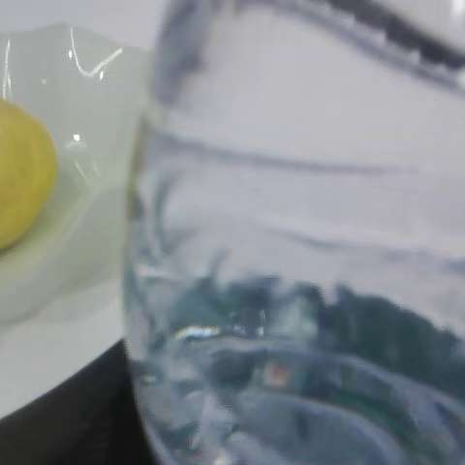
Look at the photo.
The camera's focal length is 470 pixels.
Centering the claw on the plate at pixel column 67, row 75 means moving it 13.7 cm left and 5.0 cm up.
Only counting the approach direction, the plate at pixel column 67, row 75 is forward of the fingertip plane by 19.0 cm.
